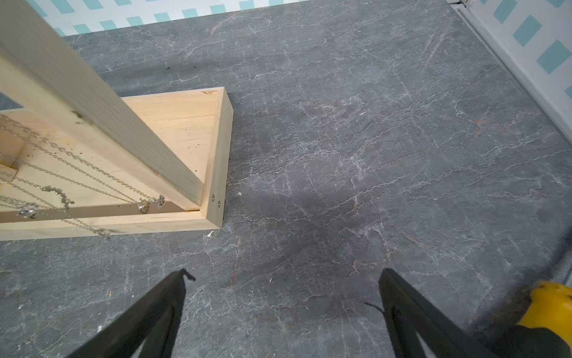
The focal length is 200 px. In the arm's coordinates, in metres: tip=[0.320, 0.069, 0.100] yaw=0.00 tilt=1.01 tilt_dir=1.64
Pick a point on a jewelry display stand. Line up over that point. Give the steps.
Jewelry display stand: pixel (155, 140)
Where the gripper would land: (293, 294)
Error right in the picture ~ -0.078 m
Error up in the picture ~ 0.073 m
Picture right, in the arm's axes = (cos(yaw), sin(yaw)) = (cos(0.00), sin(0.00)) = (1.000, 0.000)
Picture up, in the arm's axes = (-sin(yaw), cos(yaw)) = (0.000, 1.000)
Move = error right * picture right + error up * picture up = -0.078 * (1.000, 0.000) + 0.073 * (0.000, 1.000) = (-0.078, 0.073) m
Goal = tip + move = (0.320, 0.069) + (-0.078, 0.073) = (0.242, 0.142) m
Distance to move = sqrt((-0.078)**2 + 0.073**2) = 0.107 m
Already lined up (within 0.02 m)? 0.107 >= 0.02, so no
